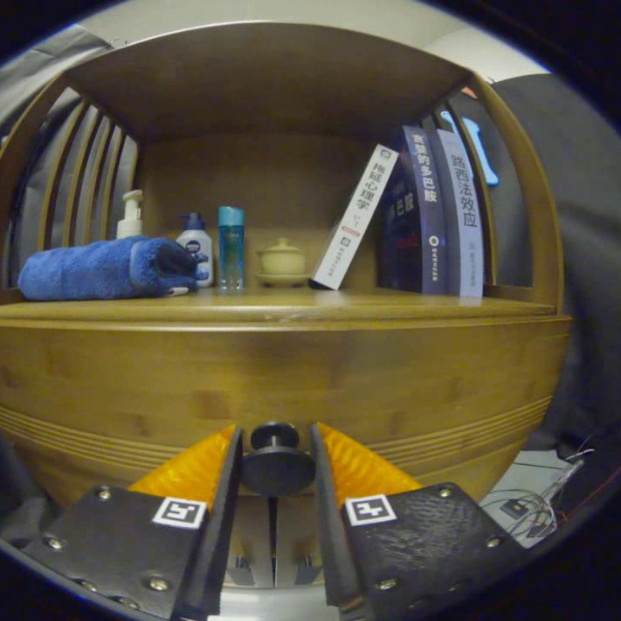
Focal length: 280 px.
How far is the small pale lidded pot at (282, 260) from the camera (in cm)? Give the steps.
Actual span ≈ 6.8 cm
Edge pixels: (260, 263), (306, 263)
Span in pixels = 306 − 260 = 46 px
Distance = focal length × actual span ÷ span in pixels = 280 × 6.8 ÷ 46 = 41.4 cm
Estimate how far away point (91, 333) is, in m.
0.148
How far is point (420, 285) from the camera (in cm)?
30.8
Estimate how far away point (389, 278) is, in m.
0.418
